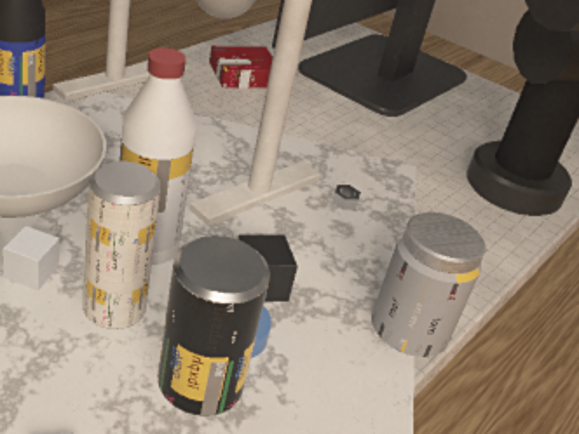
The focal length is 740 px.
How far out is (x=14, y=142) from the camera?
74.9 centimetres

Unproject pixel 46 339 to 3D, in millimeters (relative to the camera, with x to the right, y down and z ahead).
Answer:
(-191, 97, 572)

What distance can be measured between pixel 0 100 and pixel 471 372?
4.109 feet

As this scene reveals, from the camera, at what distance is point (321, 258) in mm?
722

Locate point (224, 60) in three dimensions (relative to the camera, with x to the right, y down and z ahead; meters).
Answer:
(-0.086, -0.208, 0.970)

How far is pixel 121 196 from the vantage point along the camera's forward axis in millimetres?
517

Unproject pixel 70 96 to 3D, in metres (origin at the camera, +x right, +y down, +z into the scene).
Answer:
(-0.262, -0.144, 0.858)

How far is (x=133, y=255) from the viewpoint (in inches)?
21.61

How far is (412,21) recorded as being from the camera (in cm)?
100.0

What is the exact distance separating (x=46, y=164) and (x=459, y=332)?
0.43 m

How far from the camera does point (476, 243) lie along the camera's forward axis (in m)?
0.60

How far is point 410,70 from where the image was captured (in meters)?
1.08

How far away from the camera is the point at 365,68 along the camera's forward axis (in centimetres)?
106.8

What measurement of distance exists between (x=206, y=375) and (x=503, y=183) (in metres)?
0.45

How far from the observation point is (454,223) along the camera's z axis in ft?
2.02
